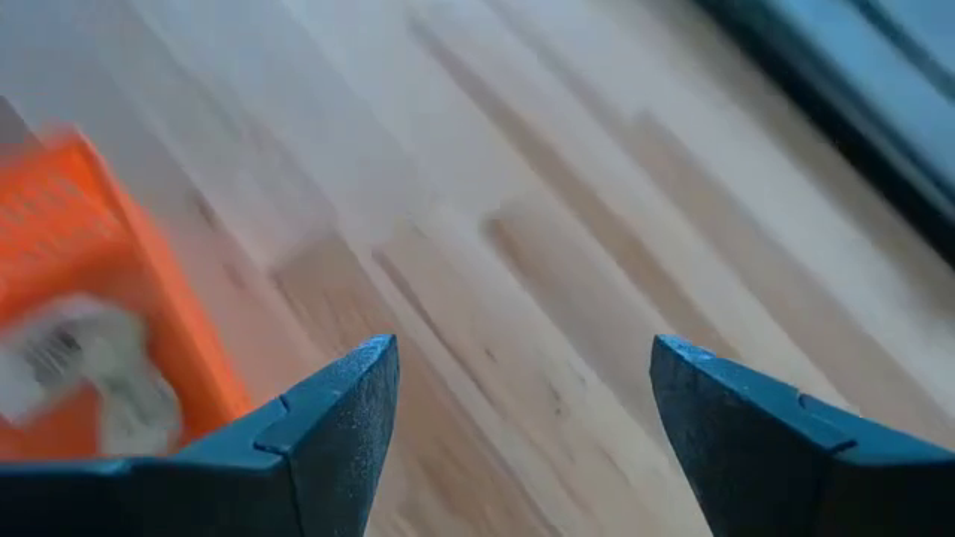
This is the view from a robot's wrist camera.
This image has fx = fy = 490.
Question: What's the horizontal offset of the orange bin at (84,245) from the tool tip in this view (centimetres)?
Answer: left 18.4 cm

Question: Approach-axis distance from fingertips to the orange bin at (84,245), please. Use centimetres.
Answer: around 10.3 cm

